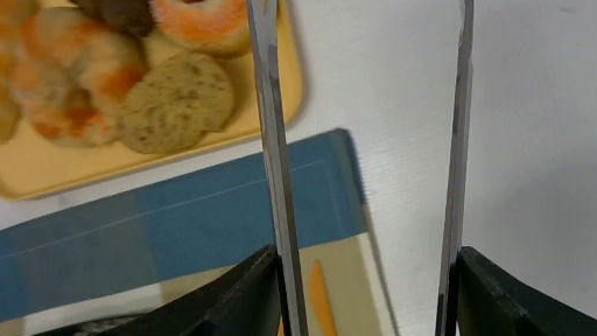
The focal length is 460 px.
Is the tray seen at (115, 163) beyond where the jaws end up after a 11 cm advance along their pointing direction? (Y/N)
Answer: Y.
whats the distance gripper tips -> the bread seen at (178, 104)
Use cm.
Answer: Approx. 25.6 cm.
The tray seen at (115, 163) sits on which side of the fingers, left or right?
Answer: Left.
